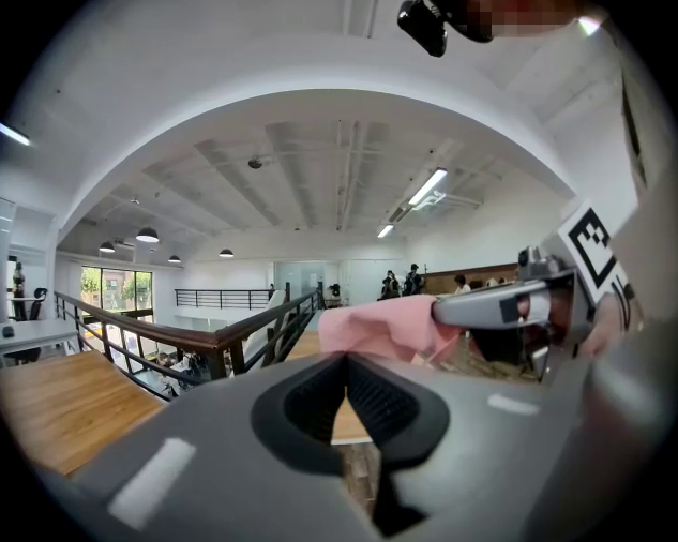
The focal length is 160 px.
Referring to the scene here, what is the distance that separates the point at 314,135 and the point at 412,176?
2282 millimetres

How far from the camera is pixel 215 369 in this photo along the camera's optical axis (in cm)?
52.3

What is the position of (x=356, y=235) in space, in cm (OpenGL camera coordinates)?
(72.5, 152.6, -673.4)

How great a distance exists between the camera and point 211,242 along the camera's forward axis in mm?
6200

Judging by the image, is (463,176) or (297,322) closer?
(297,322)

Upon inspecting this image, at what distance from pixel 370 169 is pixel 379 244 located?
12.883 ft

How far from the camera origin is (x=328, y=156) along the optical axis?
289.1 cm

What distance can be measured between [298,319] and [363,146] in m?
3.087

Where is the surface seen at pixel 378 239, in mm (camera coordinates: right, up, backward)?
(1700, 1362, -6759)

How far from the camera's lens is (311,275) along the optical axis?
7.042m

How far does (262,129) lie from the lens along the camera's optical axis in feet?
6.700

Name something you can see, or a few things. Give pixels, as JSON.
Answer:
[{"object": "cloth", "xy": [386, 327]}]

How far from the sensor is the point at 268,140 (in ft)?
7.131

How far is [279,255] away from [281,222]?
1391 millimetres

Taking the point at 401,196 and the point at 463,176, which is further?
the point at 401,196

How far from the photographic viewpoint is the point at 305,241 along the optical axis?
21.870ft

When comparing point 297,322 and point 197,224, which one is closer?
point 297,322

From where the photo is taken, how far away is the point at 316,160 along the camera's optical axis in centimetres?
298.6
